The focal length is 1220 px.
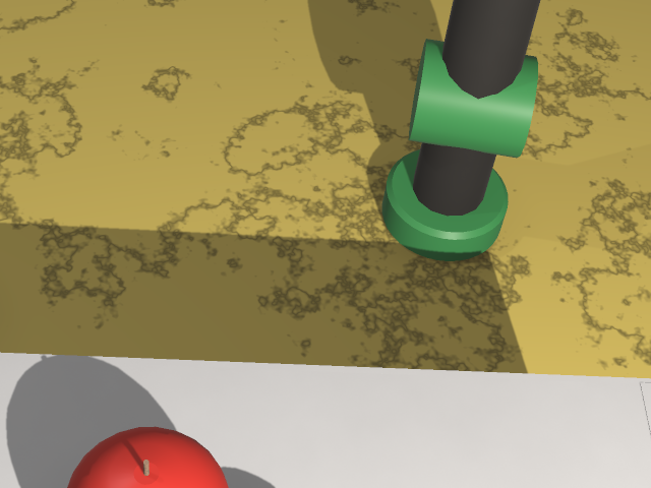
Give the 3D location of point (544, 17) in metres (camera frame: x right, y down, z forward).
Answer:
(0.210, -0.216, 1.165)

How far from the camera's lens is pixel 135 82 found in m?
1.06

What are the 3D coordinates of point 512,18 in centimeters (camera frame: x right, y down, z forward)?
(12.3, -14.9, 80.6)

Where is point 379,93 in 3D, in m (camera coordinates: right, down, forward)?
(0.048, -0.133, 1.078)

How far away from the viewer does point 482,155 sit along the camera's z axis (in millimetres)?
899

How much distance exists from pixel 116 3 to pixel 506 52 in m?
0.44

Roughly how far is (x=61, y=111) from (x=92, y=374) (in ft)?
1.41

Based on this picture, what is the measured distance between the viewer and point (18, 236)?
0.94 meters

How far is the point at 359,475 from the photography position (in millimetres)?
628

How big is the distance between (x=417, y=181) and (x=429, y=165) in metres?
0.03

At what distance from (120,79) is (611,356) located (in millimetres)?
474

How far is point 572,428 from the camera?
0.66m

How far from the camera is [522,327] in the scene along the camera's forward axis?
3.053 ft

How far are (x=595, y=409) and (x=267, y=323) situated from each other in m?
0.31

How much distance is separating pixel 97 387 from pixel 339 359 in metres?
0.28

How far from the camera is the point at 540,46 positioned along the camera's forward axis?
1.14 metres

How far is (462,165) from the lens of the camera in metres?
0.90

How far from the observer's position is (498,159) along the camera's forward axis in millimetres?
1041
